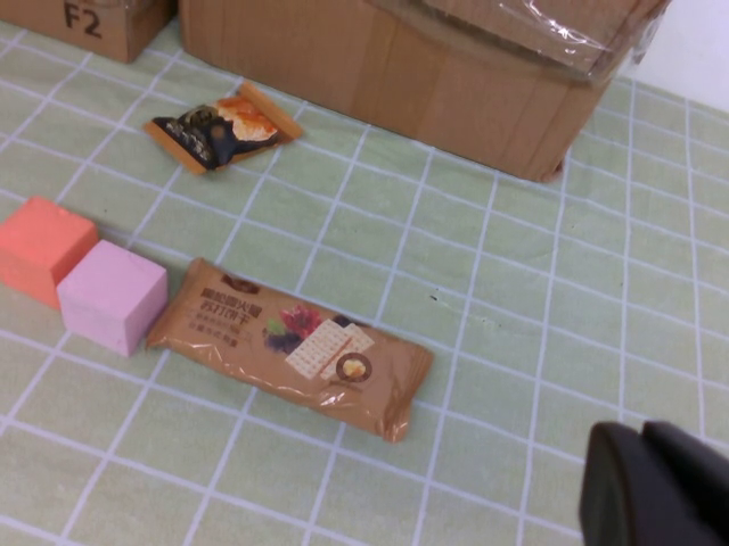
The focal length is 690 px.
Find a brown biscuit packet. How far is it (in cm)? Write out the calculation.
Position in the image: (300, 352)
Opposite edges: (172, 302), (414, 396)
Span in pixels = sqrt((414 - 172)^2 + (396 - 302)^2) = 260 px
Real span ≈ 13.1 cm
Distance = focal length * real span / span in pixels = 690 * 13.1 / 260 = 34.8 cm
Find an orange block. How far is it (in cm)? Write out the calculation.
Position in the image: (47, 239)
Opposite edges: (19, 291), (61, 208)
Span in pixels = sqrt((61 - 19)^2 + (291 - 208)^2) = 93 px
Real span ≈ 4.7 cm
Distance = focal length * real span / span in pixels = 690 * 4.7 / 93 = 34.9 cm
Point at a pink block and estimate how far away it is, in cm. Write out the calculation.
Position in the image: (112, 296)
Opposite edges: (67, 276), (157, 317)
Span in pixels = sqrt((157 - 67)^2 + (317 - 276)^2) = 99 px
Real span ≈ 4.6 cm
Distance = focal length * real span / span in pixels = 690 * 4.6 / 99 = 32.1 cm
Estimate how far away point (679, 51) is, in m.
0.57
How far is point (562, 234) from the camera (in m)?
0.46
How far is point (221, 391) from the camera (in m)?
0.34
